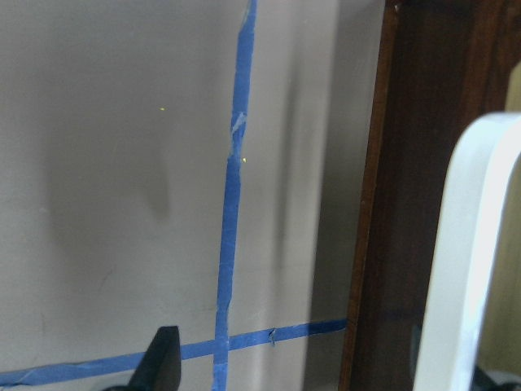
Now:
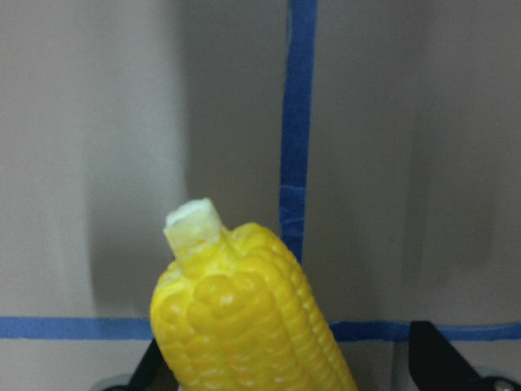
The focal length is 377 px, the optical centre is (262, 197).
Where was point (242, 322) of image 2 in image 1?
out of view
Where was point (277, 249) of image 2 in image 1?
out of view
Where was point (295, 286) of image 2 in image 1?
out of view
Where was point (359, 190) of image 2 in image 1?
out of view
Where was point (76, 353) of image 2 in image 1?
out of view
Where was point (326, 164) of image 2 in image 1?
out of view
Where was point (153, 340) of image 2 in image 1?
on the gripper
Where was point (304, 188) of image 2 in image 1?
out of view
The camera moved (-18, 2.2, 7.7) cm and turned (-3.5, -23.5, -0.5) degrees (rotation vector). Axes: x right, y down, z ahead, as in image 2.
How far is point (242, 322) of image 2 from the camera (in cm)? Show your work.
Same point in image 1: out of view, so can't triangulate
Depth by eye ≈ 10.1 cm
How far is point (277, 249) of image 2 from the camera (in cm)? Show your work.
Same point in image 1: out of view, so can't triangulate
Depth by eye ≈ 11.3 cm
